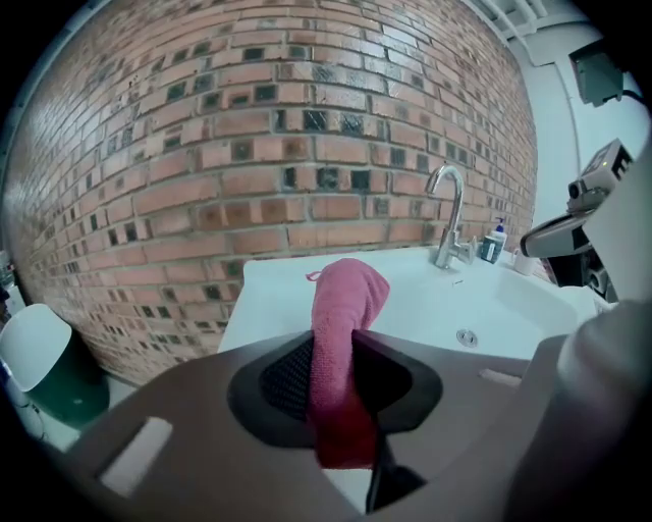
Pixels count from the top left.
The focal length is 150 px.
From this vantage point, how far off is the faucet at (446, 247)?
13.8 inches

From this vantage point, how far off is the point at (323, 209)?
12.5 inches

From this vantage point, how far off is the point at (355, 337)?
3.5 inches

From this vantage point, how far off is the point at (277, 118)?
8.9 inches

From this vantage point, how far off is the point at (327, 292)?
4.3 inches

